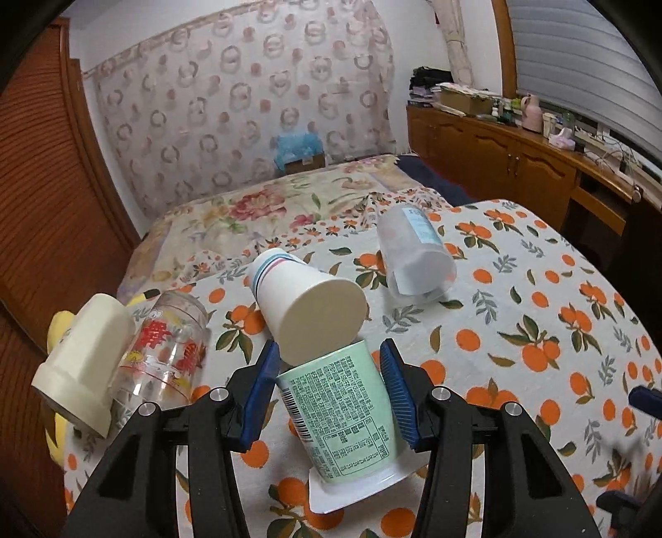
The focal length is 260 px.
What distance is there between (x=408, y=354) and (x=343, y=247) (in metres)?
0.147

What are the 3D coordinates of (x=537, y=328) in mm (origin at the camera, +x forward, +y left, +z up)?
(167, -182, -42)

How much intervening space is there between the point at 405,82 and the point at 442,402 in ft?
7.757

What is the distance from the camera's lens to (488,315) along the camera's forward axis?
0.189 m

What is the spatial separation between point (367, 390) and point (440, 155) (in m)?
2.013

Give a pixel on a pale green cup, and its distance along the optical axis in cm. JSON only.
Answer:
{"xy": [344, 414], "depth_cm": 8.8}

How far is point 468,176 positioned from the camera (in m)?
1.421

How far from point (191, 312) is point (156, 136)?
2.027 m

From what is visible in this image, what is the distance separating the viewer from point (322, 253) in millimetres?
283

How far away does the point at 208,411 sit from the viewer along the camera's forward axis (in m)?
0.067

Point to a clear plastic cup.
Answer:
(414, 257)

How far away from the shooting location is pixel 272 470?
12.9cm

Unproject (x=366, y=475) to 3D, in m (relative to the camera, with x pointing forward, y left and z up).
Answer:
(0.077, -0.014, -0.075)

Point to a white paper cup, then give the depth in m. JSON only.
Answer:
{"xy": [306, 302], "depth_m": 0.149}

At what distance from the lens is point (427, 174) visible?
3.505 feet

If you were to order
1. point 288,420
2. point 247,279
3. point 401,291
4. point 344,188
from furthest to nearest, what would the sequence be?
point 344,188 > point 247,279 > point 401,291 > point 288,420

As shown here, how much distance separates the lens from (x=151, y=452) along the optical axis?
4.6 centimetres

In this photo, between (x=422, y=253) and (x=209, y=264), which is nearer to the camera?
(x=422, y=253)

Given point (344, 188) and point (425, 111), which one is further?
point (425, 111)

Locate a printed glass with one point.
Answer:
(166, 356)

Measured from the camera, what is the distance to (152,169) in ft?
4.936

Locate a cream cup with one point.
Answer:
[79,373]
